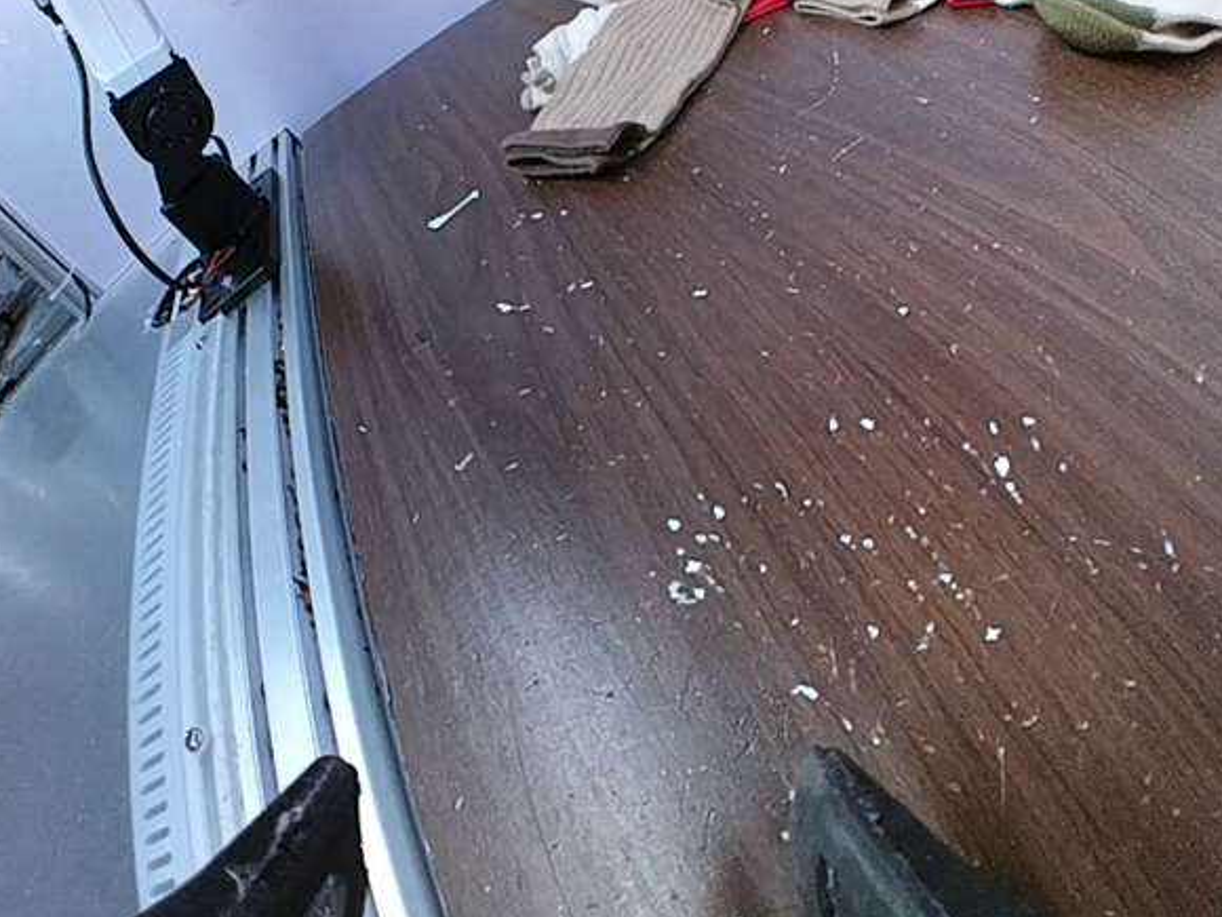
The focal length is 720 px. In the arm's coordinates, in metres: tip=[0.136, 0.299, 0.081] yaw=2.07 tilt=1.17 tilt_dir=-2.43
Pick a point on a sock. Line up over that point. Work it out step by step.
Sock: pixel (662, 43)
Where the gripper would land: (720, 835)
Offset right in the picture ≈ 0.034 m, after correcting for the viewing angle (in raw pixels, the point is left of the landing spot)
Offset up in the picture ≈ 0.361 m
Picture right, in the arm's axes = (cos(yaw), sin(yaw)) = (cos(2.07), sin(2.07)) = (-0.479, 0.878)
Picture up, in the arm's axes = (-sin(yaw), cos(yaw)) = (-0.878, -0.479)
Move = offset right · picture right + offset up · picture up = 0.034 · (-0.479, 0.878) + 0.361 · (-0.878, -0.479) = (-0.333, -0.143) m
New position = tip + move = (0.136, 0.299) + (-0.333, -0.143) = (-0.197, 0.156) m
Distance to move = √((-0.333)² + (-0.143)²) = 0.362 m
Lined up before moving (within 0.02 m)? 0.362 ≥ 0.02, so no
